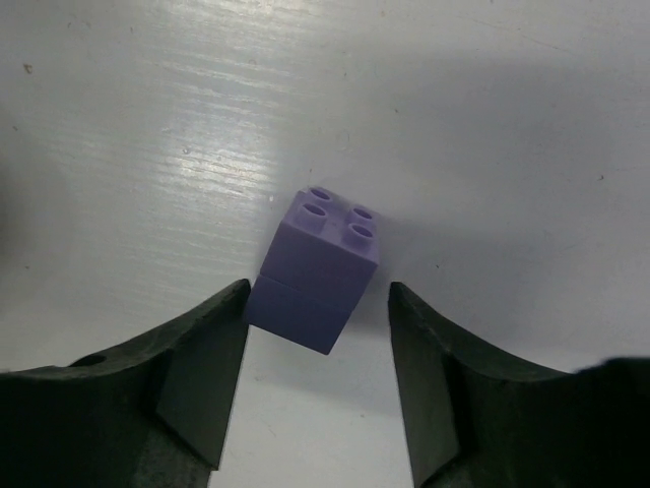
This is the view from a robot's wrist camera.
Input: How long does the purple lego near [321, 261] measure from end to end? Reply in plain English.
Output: 0.051 meters, roughly.
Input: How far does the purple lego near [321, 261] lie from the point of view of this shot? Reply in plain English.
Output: Looks like 0.117 meters.
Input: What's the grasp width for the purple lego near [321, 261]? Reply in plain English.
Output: Close to 0.031 meters.
